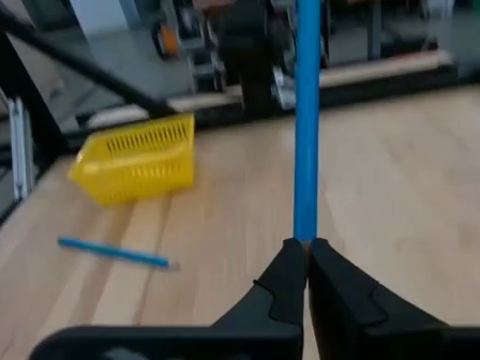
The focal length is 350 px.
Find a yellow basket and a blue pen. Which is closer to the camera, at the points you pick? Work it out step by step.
Yellow basket: pixel (134, 160), depth ≈ 42.1 cm
Blue pen: pixel (108, 251), depth ≈ 37.1 cm
Compare the depths: 37.1 < 42.1
Answer: blue pen
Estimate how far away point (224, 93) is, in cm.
68.8
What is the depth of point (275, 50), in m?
0.519
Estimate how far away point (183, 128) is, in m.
0.512
